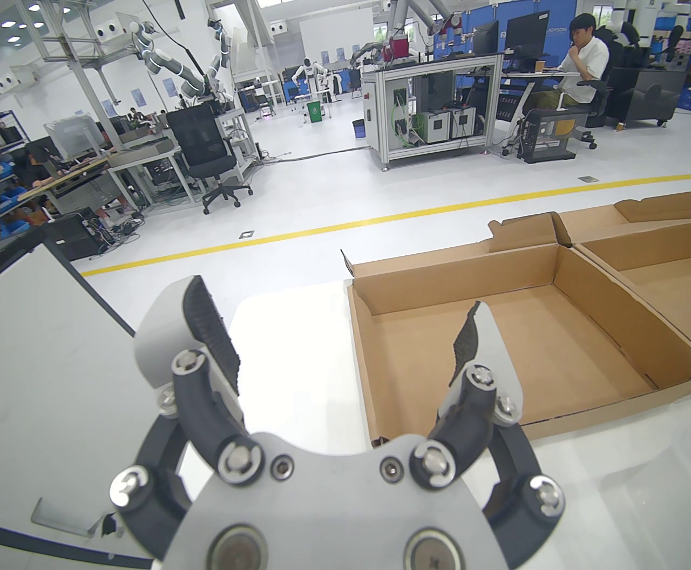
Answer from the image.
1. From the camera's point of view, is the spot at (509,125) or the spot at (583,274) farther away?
spot at (509,125)
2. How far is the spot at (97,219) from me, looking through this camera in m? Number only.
2.72
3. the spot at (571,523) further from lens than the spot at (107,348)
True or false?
False
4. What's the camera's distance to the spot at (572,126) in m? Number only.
2.34
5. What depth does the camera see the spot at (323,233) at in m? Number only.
2.06
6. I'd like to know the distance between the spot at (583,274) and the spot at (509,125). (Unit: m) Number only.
3.45
